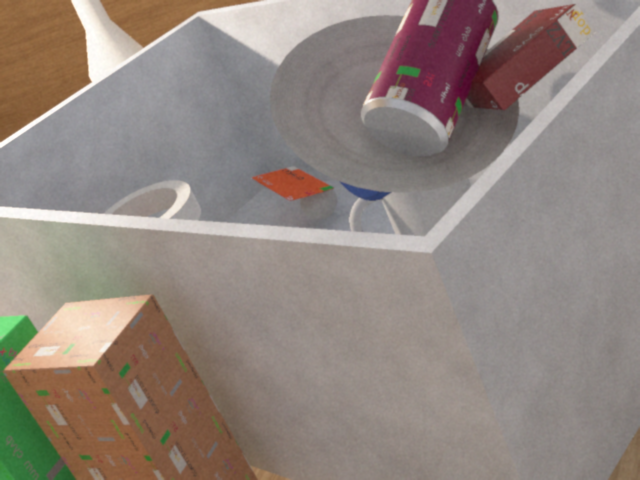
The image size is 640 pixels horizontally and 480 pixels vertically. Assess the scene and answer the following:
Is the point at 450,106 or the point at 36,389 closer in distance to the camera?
the point at 36,389

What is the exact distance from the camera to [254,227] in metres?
0.544

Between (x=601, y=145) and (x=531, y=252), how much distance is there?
9.2 cm

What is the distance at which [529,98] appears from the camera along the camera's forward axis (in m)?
0.858

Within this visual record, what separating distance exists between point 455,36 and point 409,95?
2.40 inches

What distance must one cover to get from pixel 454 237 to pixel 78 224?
0.307m

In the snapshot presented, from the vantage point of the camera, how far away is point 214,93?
1.097 meters

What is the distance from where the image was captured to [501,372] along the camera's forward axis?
493 mm

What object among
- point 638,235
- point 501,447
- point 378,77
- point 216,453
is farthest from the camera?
point 378,77

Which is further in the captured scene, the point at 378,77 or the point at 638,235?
the point at 378,77

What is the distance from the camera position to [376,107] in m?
0.666

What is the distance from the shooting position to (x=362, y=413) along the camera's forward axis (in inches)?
22.60

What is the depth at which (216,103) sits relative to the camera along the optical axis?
110.0 centimetres

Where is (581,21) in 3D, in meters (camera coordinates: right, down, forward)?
(0.183, -0.153, 0.673)

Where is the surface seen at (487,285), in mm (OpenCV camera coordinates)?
(84, 23, 480)

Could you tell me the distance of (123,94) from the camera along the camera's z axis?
1.010 m

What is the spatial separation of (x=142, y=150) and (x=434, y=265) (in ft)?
2.100

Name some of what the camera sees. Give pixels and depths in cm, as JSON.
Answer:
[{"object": "ball", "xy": [319, 204], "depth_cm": 100.2}, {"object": "card", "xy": [292, 183], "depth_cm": 101.5}]
